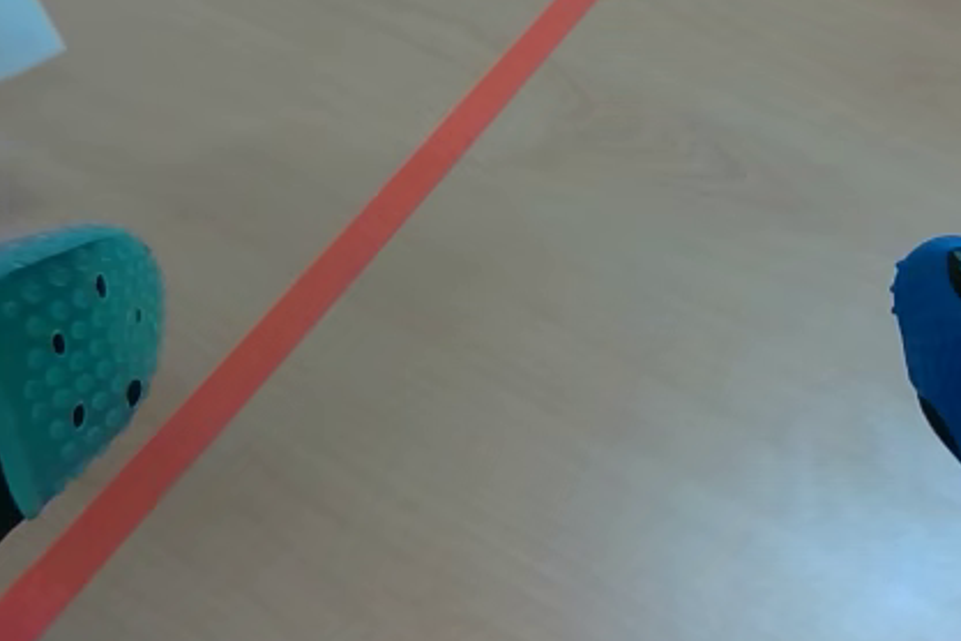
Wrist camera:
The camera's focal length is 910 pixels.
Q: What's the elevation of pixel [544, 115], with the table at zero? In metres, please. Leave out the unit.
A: 0.000
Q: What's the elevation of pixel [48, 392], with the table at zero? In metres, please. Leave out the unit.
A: 0.227
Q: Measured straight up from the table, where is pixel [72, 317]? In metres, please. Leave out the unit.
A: 0.230
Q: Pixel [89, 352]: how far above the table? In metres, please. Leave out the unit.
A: 0.225
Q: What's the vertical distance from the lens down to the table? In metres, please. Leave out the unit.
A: 0.315
